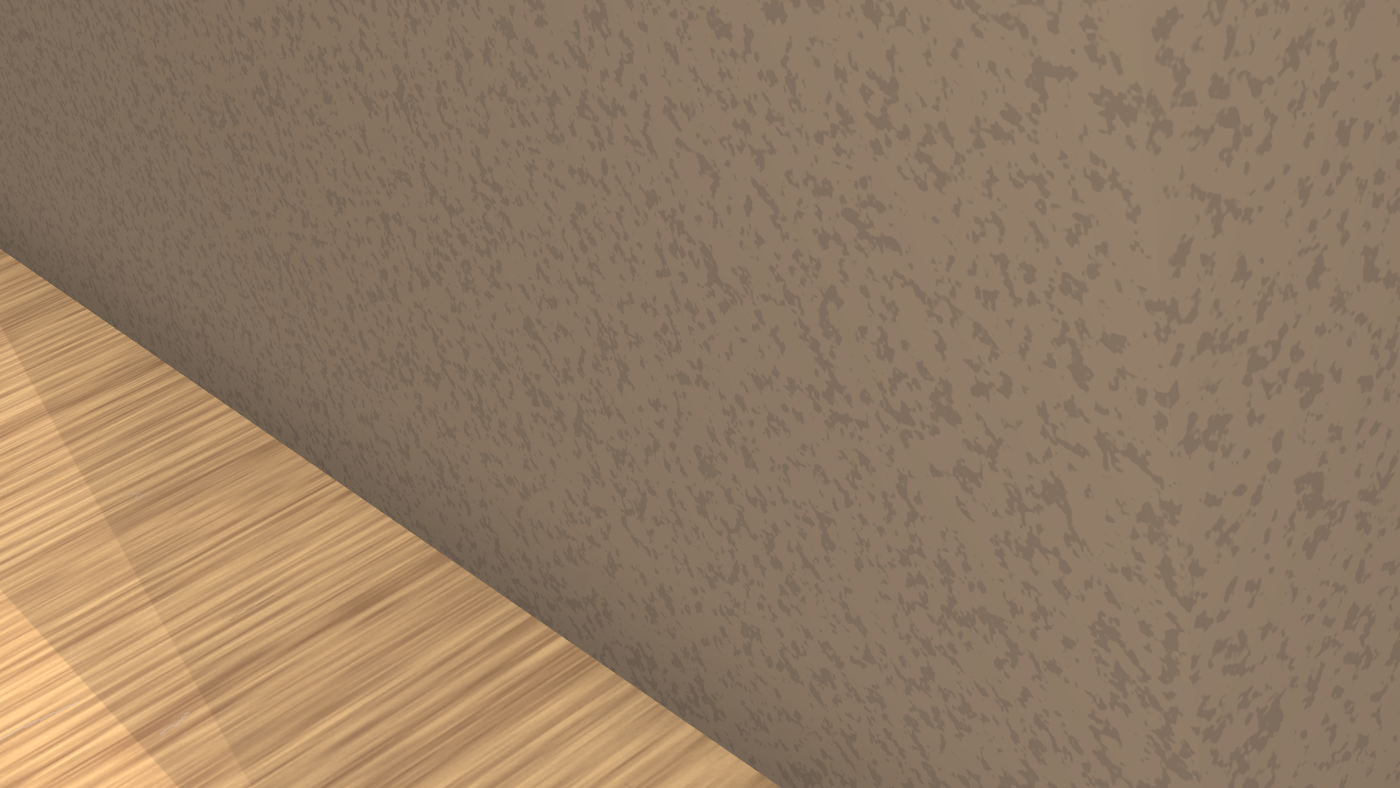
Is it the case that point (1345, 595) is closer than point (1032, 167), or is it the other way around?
point (1032, 167)

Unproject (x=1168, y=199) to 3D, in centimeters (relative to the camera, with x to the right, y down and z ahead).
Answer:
(4.9, -2.0, 20.6)

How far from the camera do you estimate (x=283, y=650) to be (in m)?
0.410

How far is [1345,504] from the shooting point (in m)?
0.242

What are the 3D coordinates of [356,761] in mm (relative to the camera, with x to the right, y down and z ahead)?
(-65, 69, 370)

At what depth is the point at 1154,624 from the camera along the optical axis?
0.768ft

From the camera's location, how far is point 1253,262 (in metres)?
0.217

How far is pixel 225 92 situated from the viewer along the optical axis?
0.419 m

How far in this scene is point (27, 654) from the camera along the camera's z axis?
1.401 ft

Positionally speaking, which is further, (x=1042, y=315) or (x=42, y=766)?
(x=42, y=766)

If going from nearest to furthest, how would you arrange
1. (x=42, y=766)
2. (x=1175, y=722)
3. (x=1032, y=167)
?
(x=1032, y=167)
(x=1175, y=722)
(x=42, y=766)

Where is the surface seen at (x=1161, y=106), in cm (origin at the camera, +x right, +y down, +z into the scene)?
(4.7, -3.0, 20.1)

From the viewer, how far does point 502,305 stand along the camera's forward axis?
349 millimetres

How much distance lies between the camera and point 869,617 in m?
0.289

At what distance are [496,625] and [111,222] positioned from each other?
0.202 meters

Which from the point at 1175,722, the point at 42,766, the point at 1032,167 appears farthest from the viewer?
the point at 42,766

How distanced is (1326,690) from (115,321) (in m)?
0.417

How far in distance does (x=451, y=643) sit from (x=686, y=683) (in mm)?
68

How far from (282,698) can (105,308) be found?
225 mm

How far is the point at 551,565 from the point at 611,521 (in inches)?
1.40

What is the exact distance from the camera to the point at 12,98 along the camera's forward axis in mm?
567

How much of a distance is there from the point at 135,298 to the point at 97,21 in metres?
0.100
